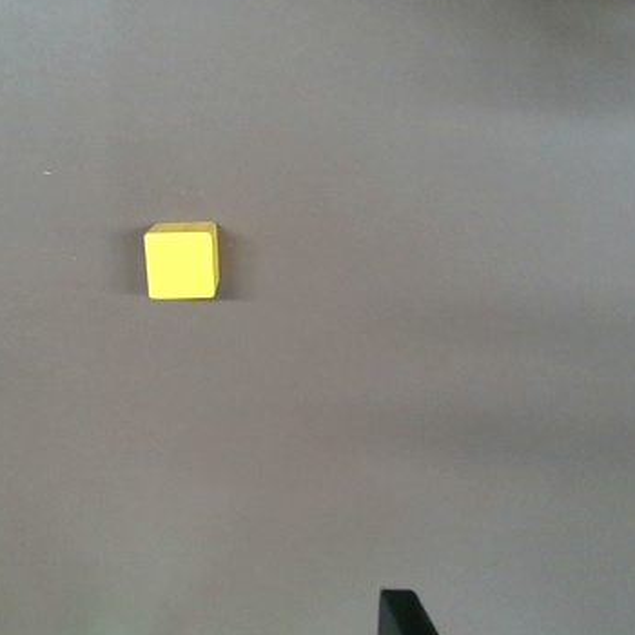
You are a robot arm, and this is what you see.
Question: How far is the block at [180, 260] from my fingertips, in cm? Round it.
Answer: 37 centimeters

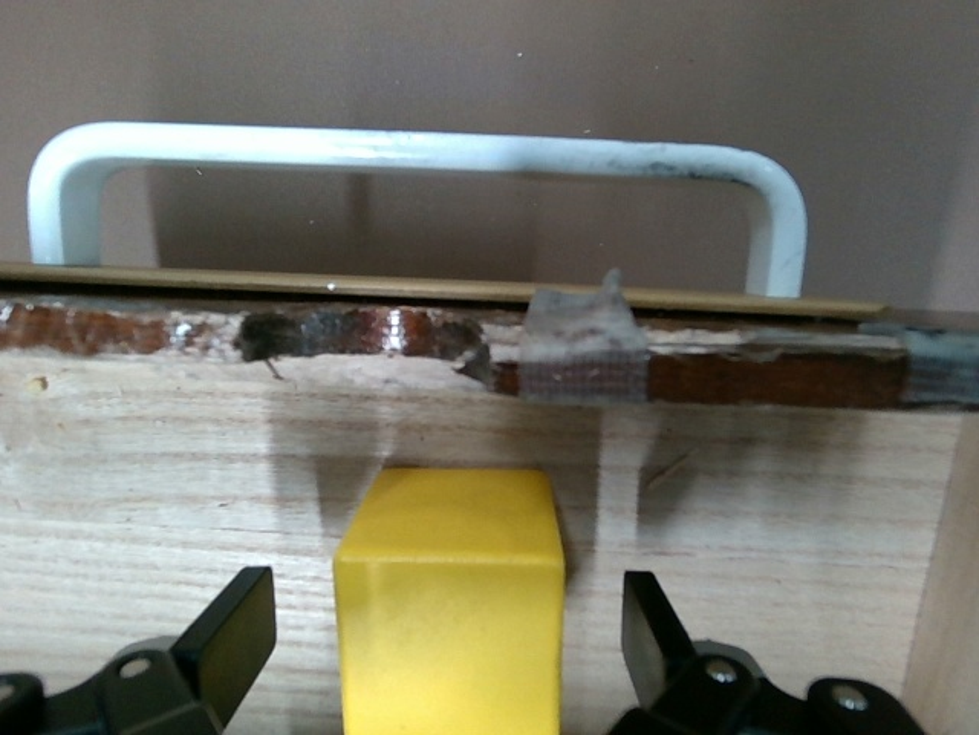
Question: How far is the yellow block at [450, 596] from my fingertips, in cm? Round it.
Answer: 4 centimeters

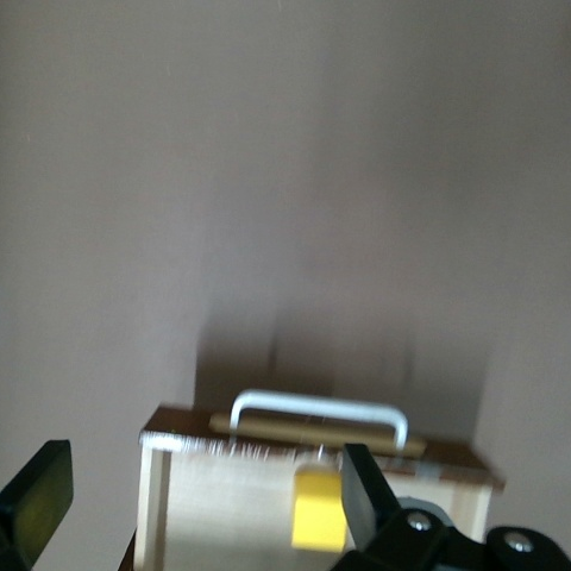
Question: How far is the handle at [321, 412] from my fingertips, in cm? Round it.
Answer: 34 centimeters

